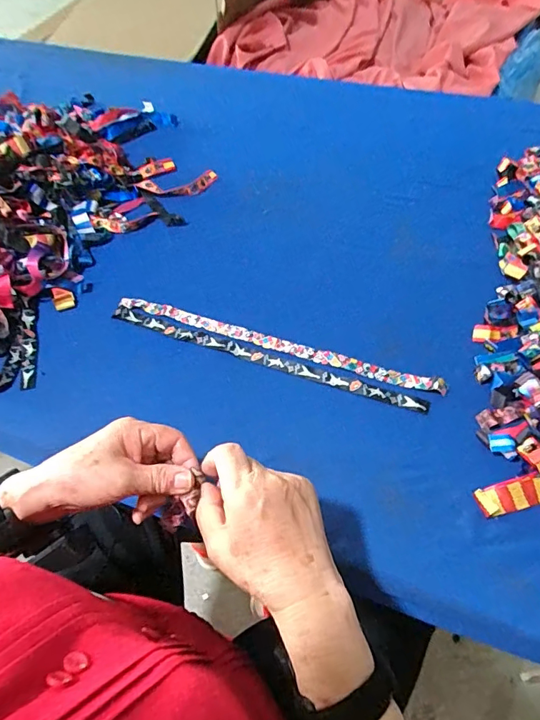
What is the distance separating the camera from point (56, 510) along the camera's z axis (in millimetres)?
382

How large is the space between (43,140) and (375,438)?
28.43 inches

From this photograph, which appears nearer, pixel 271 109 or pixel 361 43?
pixel 271 109

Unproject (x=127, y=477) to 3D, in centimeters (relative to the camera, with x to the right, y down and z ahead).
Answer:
(-11.8, 9.7, 37.7)

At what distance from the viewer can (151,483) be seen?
386 mm

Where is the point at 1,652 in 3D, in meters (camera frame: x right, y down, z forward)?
(-0.133, 0.145, 0.226)

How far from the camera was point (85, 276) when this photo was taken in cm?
68.9

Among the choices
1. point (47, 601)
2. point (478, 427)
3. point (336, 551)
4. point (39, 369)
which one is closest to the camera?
point (47, 601)

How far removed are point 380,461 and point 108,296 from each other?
0.448 m

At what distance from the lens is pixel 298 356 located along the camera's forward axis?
0.588 m

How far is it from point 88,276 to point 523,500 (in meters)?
0.640

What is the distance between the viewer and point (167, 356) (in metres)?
0.602

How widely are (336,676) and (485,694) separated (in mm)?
904

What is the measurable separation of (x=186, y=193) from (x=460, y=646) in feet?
3.569

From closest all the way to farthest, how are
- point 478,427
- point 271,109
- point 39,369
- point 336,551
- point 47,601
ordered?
1. point 47,601
2. point 336,551
3. point 478,427
4. point 39,369
5. point 271,109

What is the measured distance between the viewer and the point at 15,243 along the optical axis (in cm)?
65.4

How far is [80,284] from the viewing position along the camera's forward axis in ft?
2.226

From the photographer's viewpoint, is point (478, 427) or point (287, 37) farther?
point (287, 37)

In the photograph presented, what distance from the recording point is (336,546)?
44.8 centimetres

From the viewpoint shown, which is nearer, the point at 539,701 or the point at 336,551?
the point at 336,551

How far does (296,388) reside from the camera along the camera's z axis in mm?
565

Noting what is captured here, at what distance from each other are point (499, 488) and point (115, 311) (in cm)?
52.4

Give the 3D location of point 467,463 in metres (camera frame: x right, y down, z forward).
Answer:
(0.212, 0.112, 0.488)
